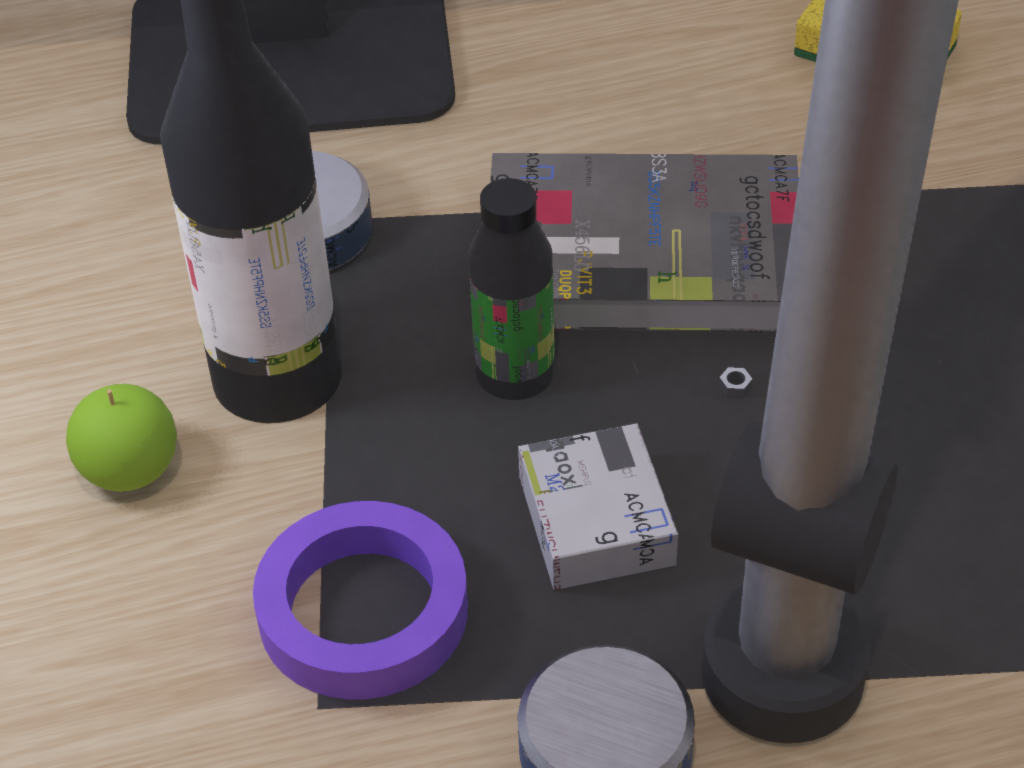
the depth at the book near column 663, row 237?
Roughly 1.157 m.
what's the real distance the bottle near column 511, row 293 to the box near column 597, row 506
About 0.126 m apart.
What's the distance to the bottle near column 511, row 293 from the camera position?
It's 1.043 m away.
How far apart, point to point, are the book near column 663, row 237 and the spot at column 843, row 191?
Approximately 0.426 m.
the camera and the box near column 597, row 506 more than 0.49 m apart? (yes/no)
yes
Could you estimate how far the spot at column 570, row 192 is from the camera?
It's 1.187 m away.
